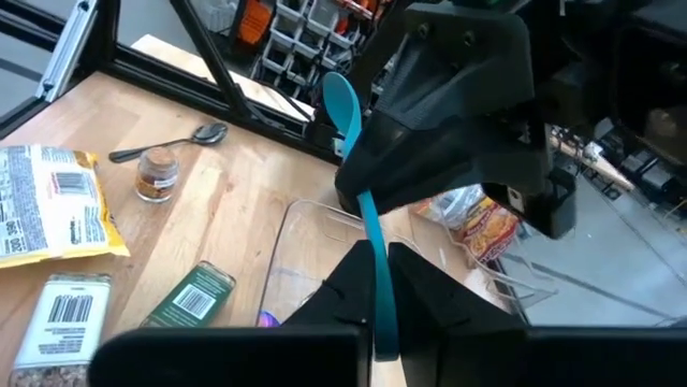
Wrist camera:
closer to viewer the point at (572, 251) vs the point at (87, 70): the point at (87, 70)
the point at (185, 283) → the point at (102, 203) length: 13 cm
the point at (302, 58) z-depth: 208 cm
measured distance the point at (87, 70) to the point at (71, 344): 43 cm
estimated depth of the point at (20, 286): 28 cm
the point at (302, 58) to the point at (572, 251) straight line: 287 cm
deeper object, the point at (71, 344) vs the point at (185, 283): the point at (185, 283)
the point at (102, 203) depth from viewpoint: 34 cm
